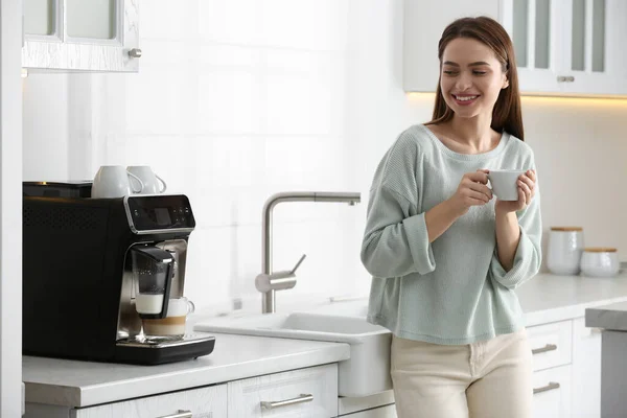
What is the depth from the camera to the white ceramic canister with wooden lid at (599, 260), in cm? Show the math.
Opposite edges: (580, 262), (619, 262)
True span across the line of sight ~ 14.4 cm
Span in pixels = 619 - 580 = 39 px
Focal length ~ 1550 px
Distance = focal length * true span / span in pixels = 1550 * 14.4 / 39 = 572.3 cm
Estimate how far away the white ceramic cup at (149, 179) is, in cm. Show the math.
Opposite edges: (129, 184), (166, 184)
True span across the line of sight ~ 7.7 cm
Span in pixels = 166 - 129 = 37 px
Distance = focal length * true span / span in pixels = 1550 * 7.7 / 37 = 322.6 cm
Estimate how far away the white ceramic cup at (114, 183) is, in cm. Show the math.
Opposite edges: (91, 183), (143, 183)
True span across the line of sight ~ 10.3 cm
Span in pixels = 143 - 91 = 52 px
Distance = focal length * true span / span in pixels = 1550 * 10.3 / 52 = 307.0 cm
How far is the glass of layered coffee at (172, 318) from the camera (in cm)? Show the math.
Opposite edges: (142, 320), (187, 320)
True span across the line of sight ~ 8.9 cm
Span in pixels = 187 - 142 = 45 px
Distance = focal length * true span / span in pixels = 1550 * 8.9 / 45 = 306.6 cm
